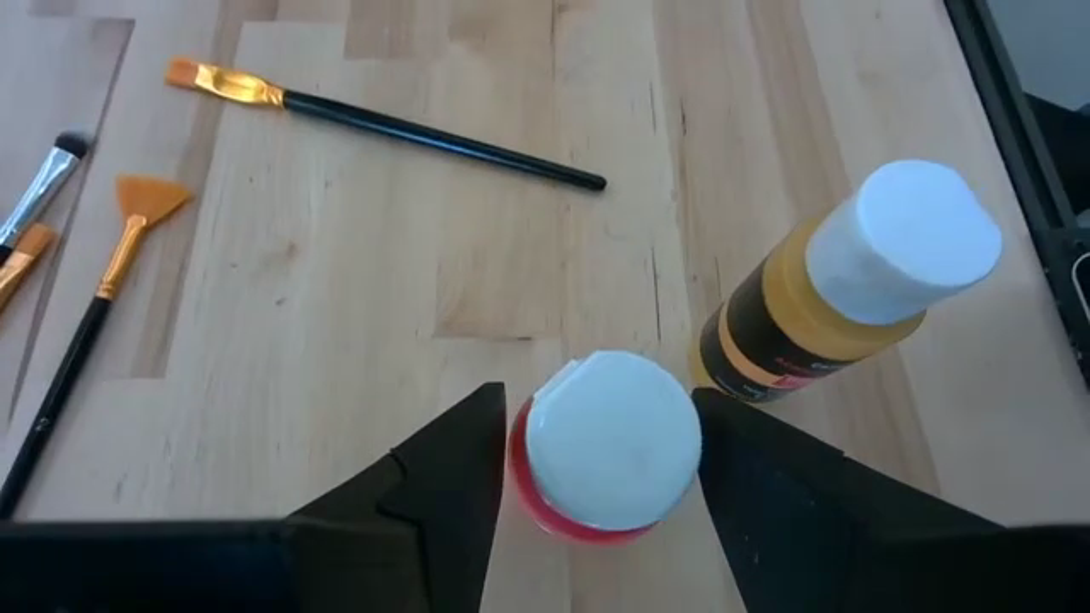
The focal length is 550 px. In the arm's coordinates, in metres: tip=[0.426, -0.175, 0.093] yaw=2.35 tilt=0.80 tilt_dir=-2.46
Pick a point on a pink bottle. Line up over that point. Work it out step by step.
Pink bottle: pixel (603, 445)
Where the gripper would land: (601, 409)
Gap right in the image ≈ -0.004 m
Gap up in the image ≈ -0.011 m
Image right, in the arm's axes = (cos(yaw), sin(yaw)) = (cos(2.35), sin(2.35)) = (-0.703, 0.711)
Image up, in the arm's axes = (-sin(yaw), cos(yaw)) = (-0.711, -0.703)
Move = gap right * image right + gap up * image up = -0.004 * (-0.703, 0.711) + (-0.011) * (-0.711, -0.703) = (0.011, 0.005) m
New position = tip + move = (0.426, -0.175) + (0.011, 0.005) = (0.437, -0.170) m
Length of the move = sqrt(0.011^2 + 0.005^2) = 0.012 m
Lined up to begin with (within 0.02 m)? 0.012 < 0.02, so yes
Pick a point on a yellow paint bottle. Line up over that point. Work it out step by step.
Yellow paint bottle: pixel (835, 298)
Where the gripper would land: (601, 409)
Gap right in the image ≈ 0.046 m
Gap up in the image ≈ 0.021 m
Image right, in the arm's axes = (cos(yaw), sin(yaw)) = (cos(2.35), sin(2.35)) = (-0.703, 0.711)
Image up, in the arm's axes = (-sin(yaw), cos(yaw)) = (-0.711, -0.703)
Move = gap right * image right + gap up * image up = 0.046 * (-0.703, 0.711) + 0.021 * (-0.711, -0.703) = (-0.047, 0.018) m
New position = tip + move = (0.426, -0.175) + (-0.047, 0.018) = (0.379, -0.157) m
Length of the move = sqrt((-0.047)^2 + 0.018^2) = 0.050 m
Lined up to begin with (within 0.02 m)? 0.050 >= 0.02, so no
